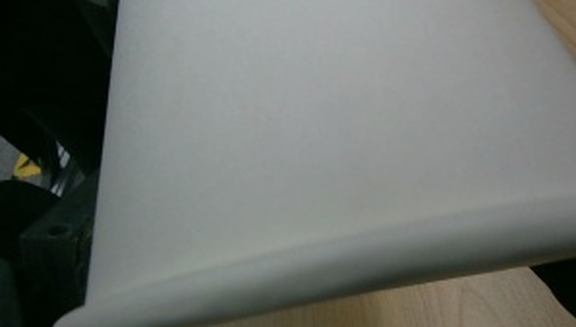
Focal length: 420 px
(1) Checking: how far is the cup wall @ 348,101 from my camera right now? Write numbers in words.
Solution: six centimetres
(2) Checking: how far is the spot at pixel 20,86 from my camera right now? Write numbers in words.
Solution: thirty-five centimetres
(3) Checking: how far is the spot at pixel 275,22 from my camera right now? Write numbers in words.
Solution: seven centimetres
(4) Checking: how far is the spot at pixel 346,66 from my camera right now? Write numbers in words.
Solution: six centimetres
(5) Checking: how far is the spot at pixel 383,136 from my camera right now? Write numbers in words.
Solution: six centimetres
